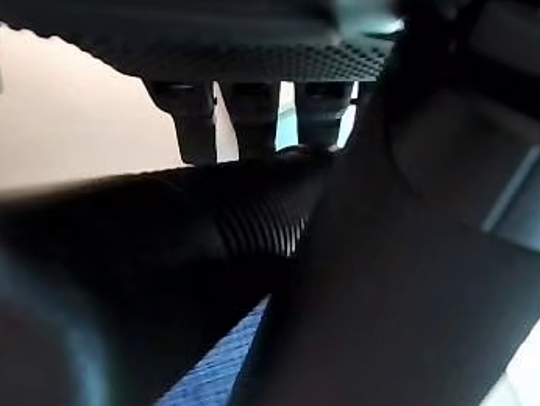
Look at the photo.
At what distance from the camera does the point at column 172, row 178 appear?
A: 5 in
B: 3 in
B
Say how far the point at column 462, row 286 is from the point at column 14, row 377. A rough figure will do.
2 in.
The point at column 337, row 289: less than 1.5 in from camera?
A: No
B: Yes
A
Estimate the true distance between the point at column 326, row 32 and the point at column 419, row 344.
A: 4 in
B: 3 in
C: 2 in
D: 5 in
C
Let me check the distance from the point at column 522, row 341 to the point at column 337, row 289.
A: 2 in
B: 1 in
B
